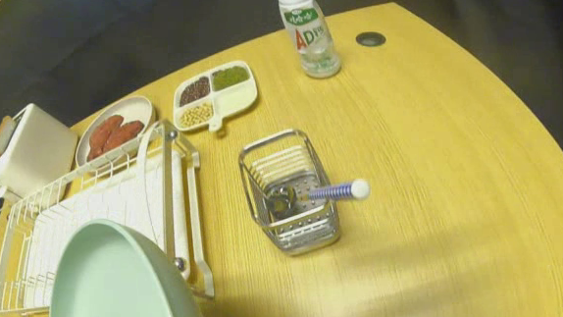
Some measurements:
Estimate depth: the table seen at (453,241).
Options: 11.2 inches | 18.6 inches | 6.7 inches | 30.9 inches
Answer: 11.2 inches
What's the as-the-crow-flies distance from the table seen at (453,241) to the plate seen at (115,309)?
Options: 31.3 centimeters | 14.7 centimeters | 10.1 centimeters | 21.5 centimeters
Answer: 31.3 centimeters
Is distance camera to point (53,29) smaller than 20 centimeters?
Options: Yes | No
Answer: No
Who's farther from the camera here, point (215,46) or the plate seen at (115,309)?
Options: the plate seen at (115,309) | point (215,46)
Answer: point (215,46)
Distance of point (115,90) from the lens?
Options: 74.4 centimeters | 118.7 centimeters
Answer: 74.4 centimeters
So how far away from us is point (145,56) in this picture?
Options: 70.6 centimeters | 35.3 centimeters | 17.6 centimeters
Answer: 70.6 centimeters
